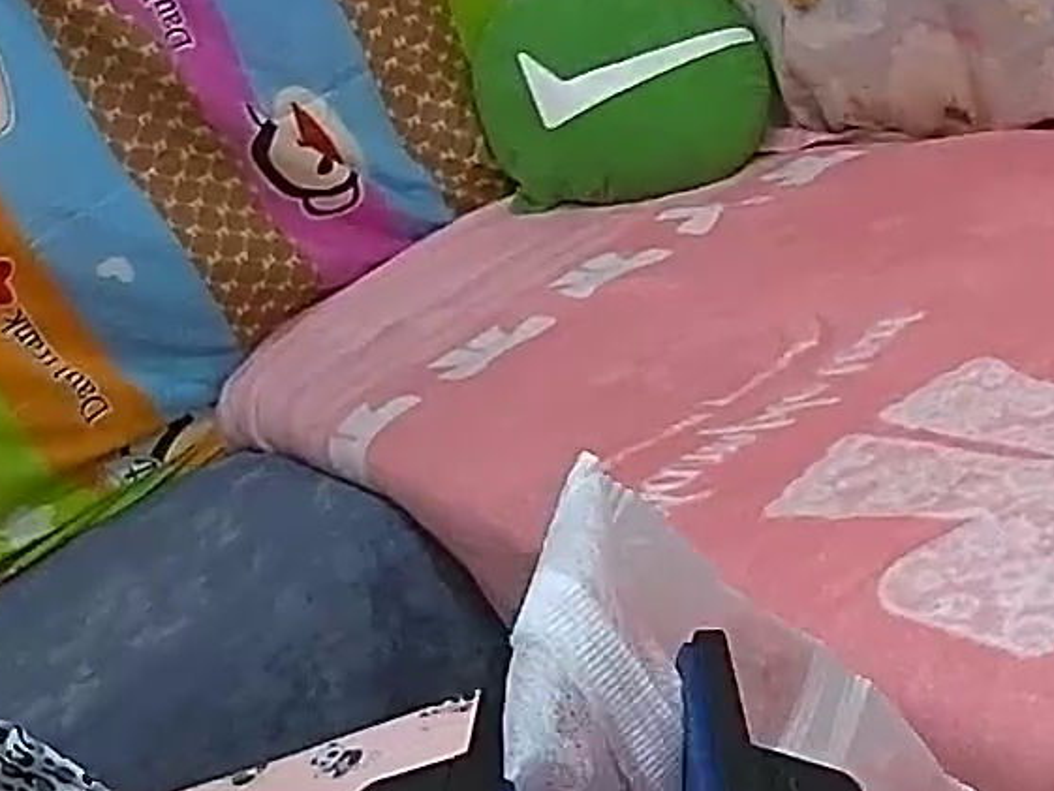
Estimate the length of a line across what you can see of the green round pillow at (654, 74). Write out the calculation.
Real size ≈ 34.2 cm
Edges: (479, 113), (763, 50)
Size in pixels = √((763 - 479)² + (113 - 50)²) = 291 px
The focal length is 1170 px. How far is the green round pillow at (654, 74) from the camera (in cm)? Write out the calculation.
Distance = focal length · real size / size in pixels = 1170 · 34.2 / 291 = 137.5 cm
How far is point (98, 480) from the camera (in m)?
1.139
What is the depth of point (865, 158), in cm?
116.2
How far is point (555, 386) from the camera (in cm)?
89.1
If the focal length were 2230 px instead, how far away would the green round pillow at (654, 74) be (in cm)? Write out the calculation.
Distance = focal length · real size / size in pixels = 2230 · 34.2 / 291 = 262.1 cm
